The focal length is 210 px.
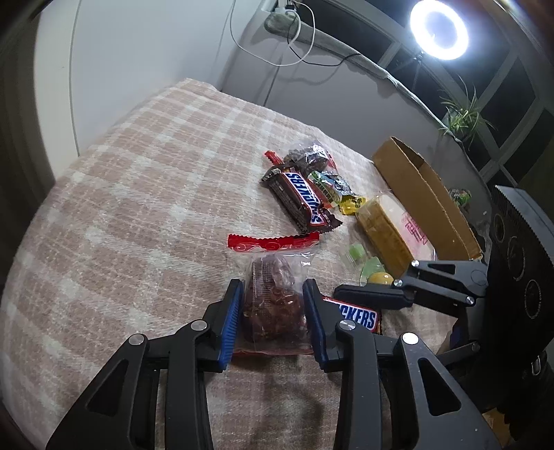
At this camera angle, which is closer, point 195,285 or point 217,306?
point 217,306

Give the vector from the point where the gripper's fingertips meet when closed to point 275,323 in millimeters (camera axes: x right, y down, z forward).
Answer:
(1, 7, -41)

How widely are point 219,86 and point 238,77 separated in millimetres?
85

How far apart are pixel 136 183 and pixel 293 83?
0.635 meters

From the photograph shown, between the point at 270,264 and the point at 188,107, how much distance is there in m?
0.220

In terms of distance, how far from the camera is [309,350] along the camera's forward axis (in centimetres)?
9.1

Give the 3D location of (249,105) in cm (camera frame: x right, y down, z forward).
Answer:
(-3.4, -18.0, 27.0)

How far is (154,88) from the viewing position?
210 millimetres

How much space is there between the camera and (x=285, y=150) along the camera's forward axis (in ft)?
0.774

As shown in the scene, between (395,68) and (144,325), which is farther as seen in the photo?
(395,68)

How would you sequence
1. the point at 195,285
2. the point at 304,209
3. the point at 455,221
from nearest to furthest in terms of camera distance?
the point at 195,285 → the point at 304,209 → the point at 455,221

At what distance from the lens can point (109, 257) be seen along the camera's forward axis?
0.320ft

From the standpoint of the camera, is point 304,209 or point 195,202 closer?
point 195,202

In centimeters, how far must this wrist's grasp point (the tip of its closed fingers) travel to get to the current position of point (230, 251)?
3.4

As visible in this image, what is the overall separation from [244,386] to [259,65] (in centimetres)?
74.0

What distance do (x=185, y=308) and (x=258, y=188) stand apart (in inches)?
4.52

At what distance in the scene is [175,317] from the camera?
9.8 centimetres

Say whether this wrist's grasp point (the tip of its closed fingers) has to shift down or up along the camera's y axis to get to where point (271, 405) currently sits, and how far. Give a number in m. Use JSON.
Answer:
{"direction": "down", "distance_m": 0.062}

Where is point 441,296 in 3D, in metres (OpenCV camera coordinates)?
(0.118, 0.046, 0.108)

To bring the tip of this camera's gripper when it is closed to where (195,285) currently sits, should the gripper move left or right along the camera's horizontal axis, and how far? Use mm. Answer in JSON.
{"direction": "left", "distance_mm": 44}

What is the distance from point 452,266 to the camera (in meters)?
0.129

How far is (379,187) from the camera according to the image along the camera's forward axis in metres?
0.297

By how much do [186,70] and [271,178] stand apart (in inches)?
11.43

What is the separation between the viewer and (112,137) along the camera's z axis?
142 millimetres

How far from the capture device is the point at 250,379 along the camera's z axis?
3.71 inches

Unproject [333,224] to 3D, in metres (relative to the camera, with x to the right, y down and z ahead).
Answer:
(0.051, -0.005, 0.176)

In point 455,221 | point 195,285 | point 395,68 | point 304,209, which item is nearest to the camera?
point 195,285
